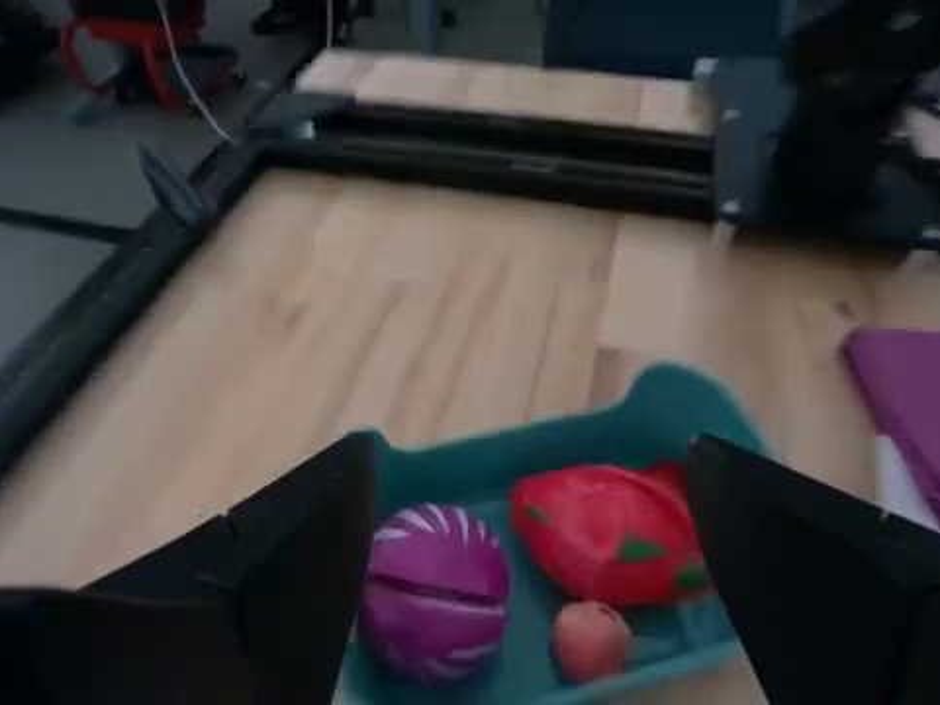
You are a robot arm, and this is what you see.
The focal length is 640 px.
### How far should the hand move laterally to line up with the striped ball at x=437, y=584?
2.1 cm left

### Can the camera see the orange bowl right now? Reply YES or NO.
NO

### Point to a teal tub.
x=655, y=423

